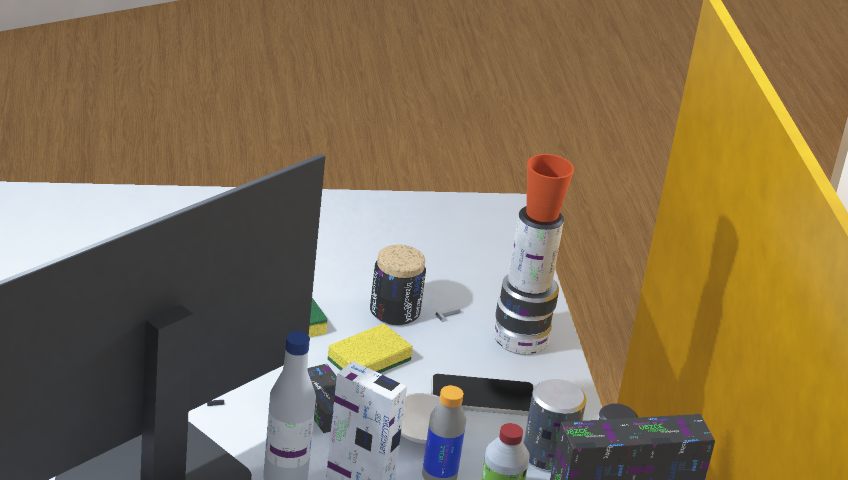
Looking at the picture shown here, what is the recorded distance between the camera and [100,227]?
2903 millimetres

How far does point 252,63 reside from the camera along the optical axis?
202.65 inches

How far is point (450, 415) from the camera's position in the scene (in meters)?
2.413

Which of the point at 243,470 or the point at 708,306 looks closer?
the point at 243,470

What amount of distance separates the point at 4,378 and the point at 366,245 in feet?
3.062

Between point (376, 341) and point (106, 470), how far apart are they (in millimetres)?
471

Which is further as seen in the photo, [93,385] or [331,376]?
[331,376]

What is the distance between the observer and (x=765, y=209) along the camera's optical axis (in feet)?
8.805

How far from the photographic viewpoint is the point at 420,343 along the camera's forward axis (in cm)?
273.8

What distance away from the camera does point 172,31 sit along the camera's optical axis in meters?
5.256

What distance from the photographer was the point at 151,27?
17.264ft

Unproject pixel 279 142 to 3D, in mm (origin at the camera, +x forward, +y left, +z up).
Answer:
(4799, 379, 256)

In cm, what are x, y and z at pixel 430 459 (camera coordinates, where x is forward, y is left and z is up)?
(245.4, -0.9, -29.5)

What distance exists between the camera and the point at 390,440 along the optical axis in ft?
7.804

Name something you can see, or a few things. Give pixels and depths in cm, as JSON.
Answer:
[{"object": "phone", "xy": [488, 393], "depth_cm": 264.1}, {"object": "bottle", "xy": [291, 415], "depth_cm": 235.8}]

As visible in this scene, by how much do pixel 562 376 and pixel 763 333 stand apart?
0.988 ft

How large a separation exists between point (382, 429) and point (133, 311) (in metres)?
0.368

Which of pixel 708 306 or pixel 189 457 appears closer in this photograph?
pixel 189 457
